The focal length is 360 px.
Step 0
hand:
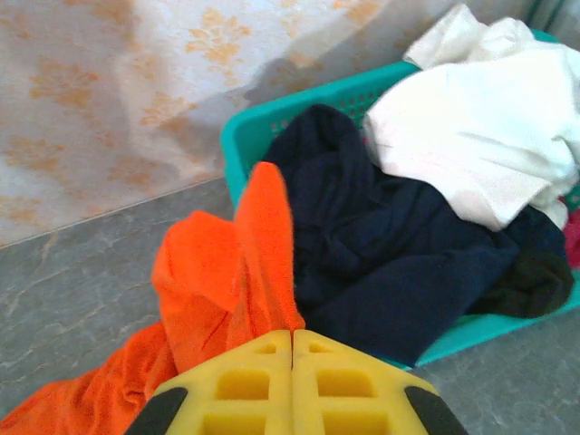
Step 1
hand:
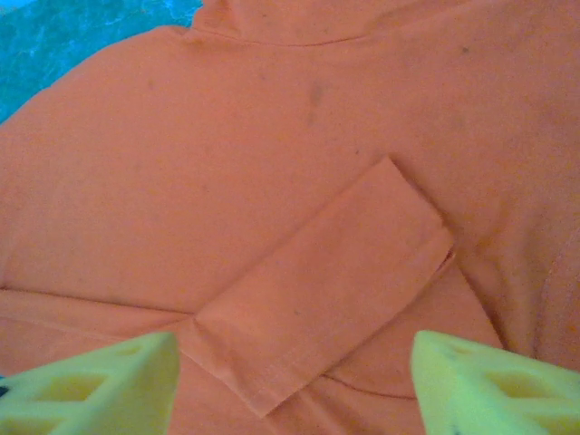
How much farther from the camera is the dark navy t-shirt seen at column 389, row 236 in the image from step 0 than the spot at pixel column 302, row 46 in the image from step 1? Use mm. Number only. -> 53
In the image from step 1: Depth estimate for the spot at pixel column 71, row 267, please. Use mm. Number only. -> 333
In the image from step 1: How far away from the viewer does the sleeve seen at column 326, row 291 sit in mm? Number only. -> 208
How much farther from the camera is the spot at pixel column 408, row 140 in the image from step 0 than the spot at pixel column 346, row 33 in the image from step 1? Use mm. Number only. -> 100
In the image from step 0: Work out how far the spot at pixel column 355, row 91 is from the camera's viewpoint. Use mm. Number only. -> 350
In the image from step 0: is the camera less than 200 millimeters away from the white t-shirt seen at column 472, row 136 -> no
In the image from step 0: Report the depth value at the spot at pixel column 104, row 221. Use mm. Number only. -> 429
